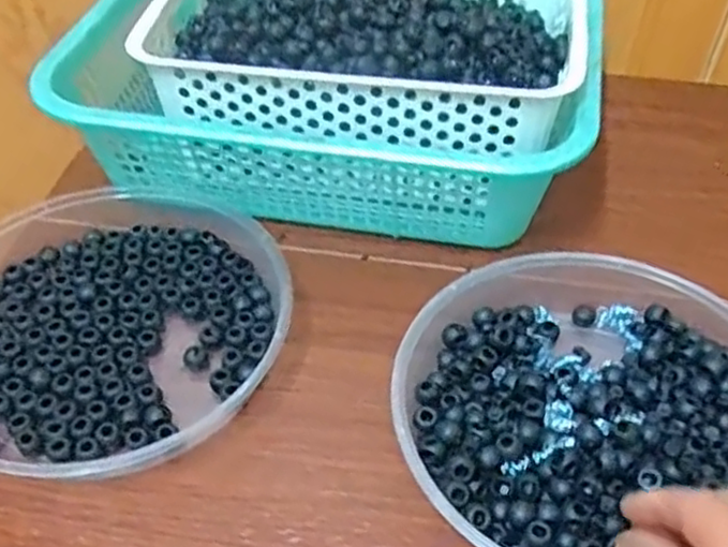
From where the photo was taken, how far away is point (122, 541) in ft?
1.302

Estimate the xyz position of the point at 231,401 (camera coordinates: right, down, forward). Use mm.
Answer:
(-77, 74, 426)

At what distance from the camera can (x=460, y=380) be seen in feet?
1.492

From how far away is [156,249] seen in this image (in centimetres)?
54.8

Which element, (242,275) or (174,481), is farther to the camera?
(242,275)

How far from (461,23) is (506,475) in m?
0.333

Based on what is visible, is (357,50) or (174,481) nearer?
(174,481)

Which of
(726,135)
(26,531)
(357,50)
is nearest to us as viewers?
(26,531)

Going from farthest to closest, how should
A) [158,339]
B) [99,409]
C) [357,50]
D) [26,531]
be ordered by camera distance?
[357,50] → [158,339] → [99,409] → [26,531]

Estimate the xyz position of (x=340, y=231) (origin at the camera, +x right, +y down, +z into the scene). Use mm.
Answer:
(-18, -31, 571)

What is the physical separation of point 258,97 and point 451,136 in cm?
13.8

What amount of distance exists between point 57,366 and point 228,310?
0.113 m

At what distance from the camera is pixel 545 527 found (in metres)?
0.370

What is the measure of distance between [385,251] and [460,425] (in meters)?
0.182

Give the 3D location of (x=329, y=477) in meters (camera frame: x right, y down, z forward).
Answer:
(-0.020, 0.119, 0.425)

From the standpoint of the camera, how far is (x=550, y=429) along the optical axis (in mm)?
406

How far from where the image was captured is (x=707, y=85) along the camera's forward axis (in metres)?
0.734

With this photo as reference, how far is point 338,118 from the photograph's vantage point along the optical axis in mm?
533

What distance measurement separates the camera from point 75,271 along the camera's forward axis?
53.2cm

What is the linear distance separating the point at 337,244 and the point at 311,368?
0.388 feet

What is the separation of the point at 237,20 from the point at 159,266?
20.7 cm

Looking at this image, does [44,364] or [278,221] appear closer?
[44,364]

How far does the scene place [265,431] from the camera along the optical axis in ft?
1.462
